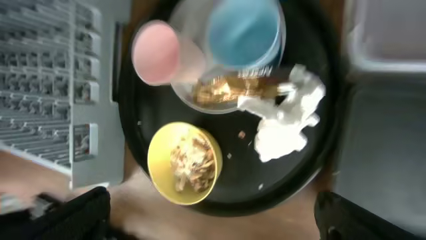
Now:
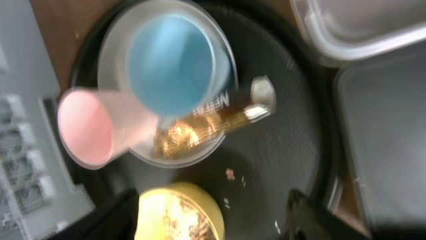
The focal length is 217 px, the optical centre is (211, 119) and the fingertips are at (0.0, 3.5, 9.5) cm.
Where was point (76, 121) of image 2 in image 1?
[152, 46]
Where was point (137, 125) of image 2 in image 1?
[191, 67]
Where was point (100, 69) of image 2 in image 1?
[177, 13]
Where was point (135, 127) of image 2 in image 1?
[189, 68]
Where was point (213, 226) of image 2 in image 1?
[216, 165]
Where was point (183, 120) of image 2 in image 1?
[226, 78]
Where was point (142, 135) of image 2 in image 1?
[186, 79]
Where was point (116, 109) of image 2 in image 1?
[185, 48]
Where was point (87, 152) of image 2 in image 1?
[146, 73]
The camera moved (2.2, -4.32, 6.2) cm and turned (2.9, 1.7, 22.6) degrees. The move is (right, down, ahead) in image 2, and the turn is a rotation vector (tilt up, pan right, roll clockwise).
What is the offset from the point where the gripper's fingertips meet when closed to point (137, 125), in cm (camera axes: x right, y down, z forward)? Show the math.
In image 1: (191, 67)
Lens distortion: small
Corrected for the turn = (191, 67) rotated by (-2.9, -1.7, -22.6) degrees = (169, 91)
Parallax in y = 91 - 125 = -34 px
Pixels from centre = 91 - 119 = -28 px
Depth = (focal length × move down - pixels from centre × move ahead) / parallax = (217 × (-4.32) - (-28) × 6.2) / (-34) = (-937.44 - (-173.6)) / (-34) = -763.84 / (-34) = 22.5 cm
Right of the camera = (x - centre x) × depth / focal length = (137 - 211) × 22.5 / 217 = -7.7 cm
Down from the camera = (y - centre y) × depth / focal length = (125 - 119) × 22.5 / 217 = 0.6 cm
From the fingertips = (right, down, depth) - fingertips = (-7.7, 0.6, 22.5) - (0.0, 3.5, 9.5) = (-7.7, -2.9, 13.0) cm
Between the fingers? no
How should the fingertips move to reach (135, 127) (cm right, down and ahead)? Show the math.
In image 1: (189, 68)
Lens distortion: small
Corrected for the turn = (189, 68) rotated by (-2.9, -1.7, -22.6) degrees = (167, 92)
Parallax in y = 92 - 127 = -35 px
Pixels from centre = 92 - 119 = -27 px
Depth = (focal length × move down - pixels from centre × move ahead) / parallax = (217 × (-4.32) - (-27) × 6.2) / (-35) = (-937.44 - (-167.4)) / (-35) = -770.04 / (-35) = 22.0 cm
Right of the camera = (x - centre x) × depth / focal length = (135 - 211) × 22.0 / 217 = -7.7 cm
Down from the camera = (y - centre y) × depth / focal length = (127 - 119) × 22.0 / 217 = 0.8 cm
From the fingertips = (right, down, depth) - fingertips = (-7.7, 0.8, 22.0) - (0.0, 3.5, 9.5) = (-7.7, -2.7, 12.5) cm
Between the fingers? no
